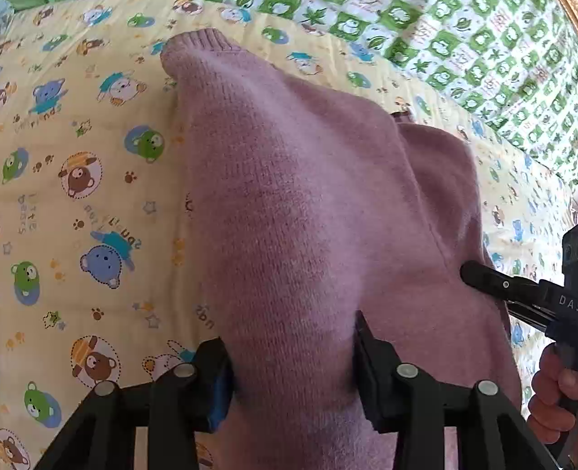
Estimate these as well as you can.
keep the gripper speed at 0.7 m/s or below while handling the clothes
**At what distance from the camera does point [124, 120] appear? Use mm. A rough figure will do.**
153

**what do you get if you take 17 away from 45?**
45 minus 17 is 28.

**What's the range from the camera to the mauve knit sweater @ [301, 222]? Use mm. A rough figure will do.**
97

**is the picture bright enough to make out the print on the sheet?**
yes, it's well lit

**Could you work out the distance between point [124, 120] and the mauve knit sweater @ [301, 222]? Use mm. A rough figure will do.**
146

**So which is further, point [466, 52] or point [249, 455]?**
point [466, 52]

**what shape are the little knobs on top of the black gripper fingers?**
round, like small discs

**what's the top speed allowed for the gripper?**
0.7 m/s

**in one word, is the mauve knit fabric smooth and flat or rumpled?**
rumpled

